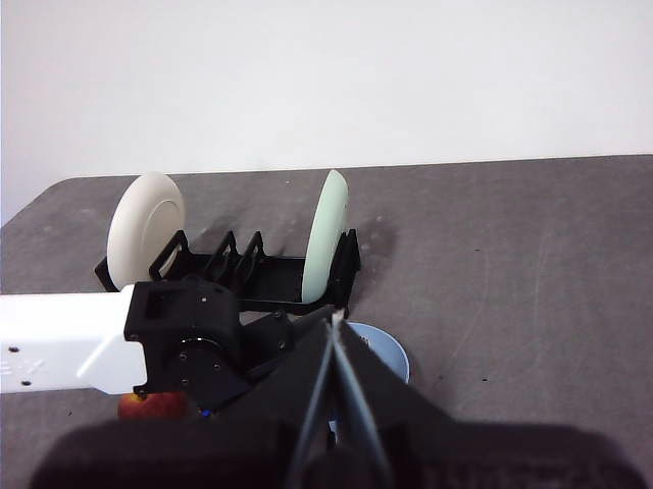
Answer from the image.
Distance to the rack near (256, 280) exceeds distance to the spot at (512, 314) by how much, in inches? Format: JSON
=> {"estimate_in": 4.5}
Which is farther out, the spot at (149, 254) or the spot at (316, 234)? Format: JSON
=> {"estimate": "spot at (149, 254)"}
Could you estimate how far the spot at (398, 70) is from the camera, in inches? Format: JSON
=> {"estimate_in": 33.4}
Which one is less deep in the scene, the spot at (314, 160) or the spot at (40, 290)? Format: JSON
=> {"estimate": "spot at (40, 290)"}
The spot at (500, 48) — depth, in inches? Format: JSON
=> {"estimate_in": 31.3}
